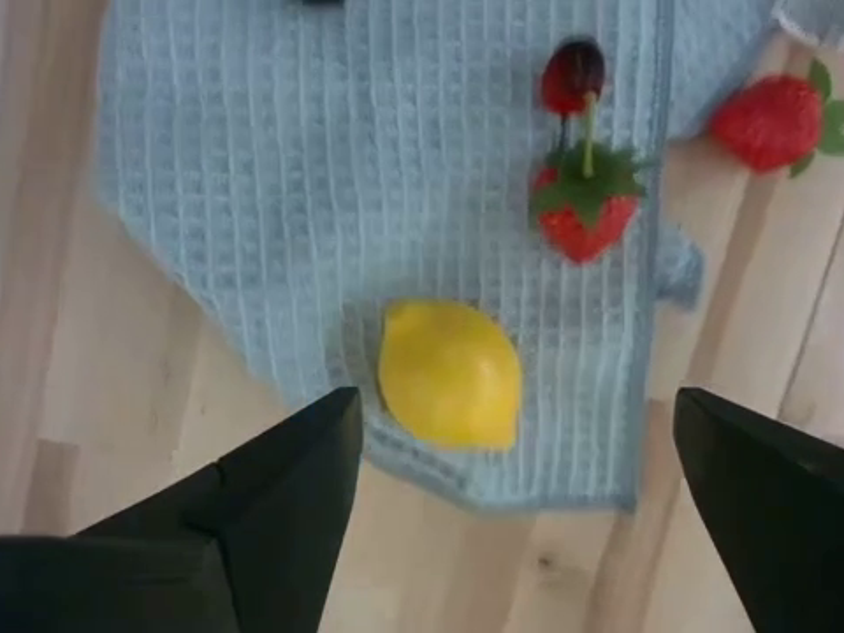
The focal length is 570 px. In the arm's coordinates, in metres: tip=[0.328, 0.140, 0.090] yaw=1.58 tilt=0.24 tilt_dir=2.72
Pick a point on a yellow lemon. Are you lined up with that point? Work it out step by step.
Yellow lemon: pixel (451, 371)
Spot straight below the gripper: (495, 348)
Gap right in the picture ≈ -0.013 m
Gap up in the picture ≈ -0.006 m
Picture right, in the arm's axes = (cos(yaw), sin(yaw)) = (cos(1.58), sin(1.58)) = (-0.009, 1.000)
Picture up, in the arm's axes = (-sin(yaw), cos(yaw)) = (-1.000, -0.009)
Move = gap right × picture right + gap up × picture up = -0.013 × (-0.009, 1.000) + (-0.006) × (-1.000, -0.009) = (0.006, -0.013) m
Target = tip + move = (0.328, 0.140) + (0.006, -0.013) = (0.334, 0.127) m
Distance to move = √(0.006² + (-0.013)²) = 0.014 m
Lined up (within 0.02 m)? 0.014 < 0.02, so yes
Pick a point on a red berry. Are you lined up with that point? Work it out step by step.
Red berry: pixel (767, 123)
Spot straight below the gripper: (495, 348)
Gap right in the picture ≈ 0.091 m
Gap up in the picture ≈ 0.069 m
Picture right, in the arm's axes = (cos(yaw), sin(yaw)) = (cos(1.58), sin(1.58)) = (-0.009, 1.000)
Picture up, in the arm's axes = (-sin(yaw), cos(yaw)) = (-1.000, -0.009)
Move = gap right × picture right + gap up × picture up = 0.091 × (-0.009, 1.000) + 0.069 × (-1.000, -0.009) = (-0.070, 0.090) m
Target = tip + move = (0.328, 0.140) + (-0.070, 0.090) = (0.258, 0.230) m
Distance to move = √((-0.070)² + 0.090²) = 0.114 m
Lined up (within 0.02 m)? 0.114 ≥ 0.02, so no
